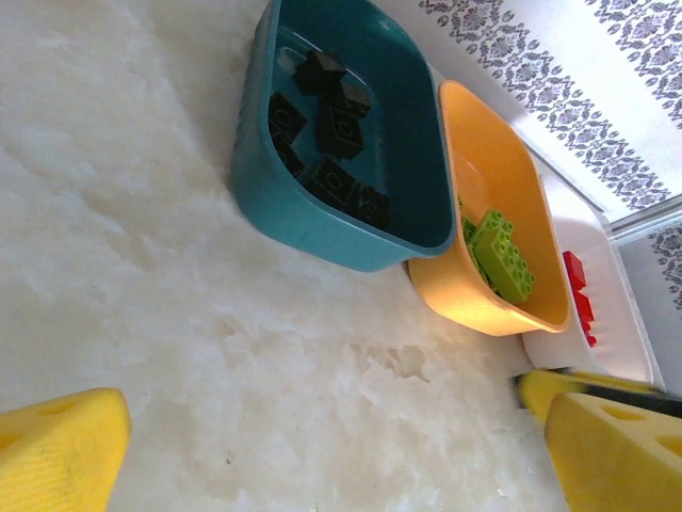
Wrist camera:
Moving the small black plastic brick @ <321, 69> over to the red lego @ <579, 271> requires a horizontal shift in the frame to the right.
To place the small black plastic brick @ <321, 69> at the orange-yellow tub @ <493, 171>, the robot would have to move it horizontally to the right in the image.
Toward the orange-yellow tub @ <493, 171>, the small black plastic brick @ <321, 69> must move in the image in this vertical direction: down.
Along the image's vertical axis, the red lego @ <579, 271> is displaced from the orange-yellow tub @ <493, 171> in this direction: down.
